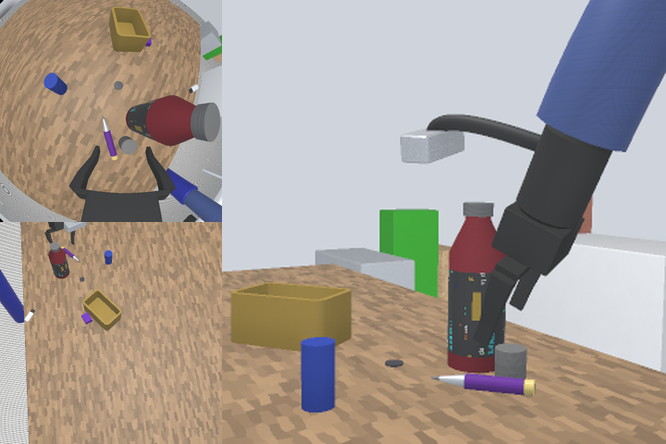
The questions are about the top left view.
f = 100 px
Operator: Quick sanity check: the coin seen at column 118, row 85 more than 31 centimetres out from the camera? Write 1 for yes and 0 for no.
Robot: 0
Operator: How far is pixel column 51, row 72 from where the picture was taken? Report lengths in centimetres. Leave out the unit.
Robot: 19.5
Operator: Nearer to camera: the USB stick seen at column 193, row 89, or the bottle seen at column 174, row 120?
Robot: bottle
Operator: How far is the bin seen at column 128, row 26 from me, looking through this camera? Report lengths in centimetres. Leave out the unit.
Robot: 21.7
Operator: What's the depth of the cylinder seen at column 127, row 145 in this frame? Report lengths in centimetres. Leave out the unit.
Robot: 17.1
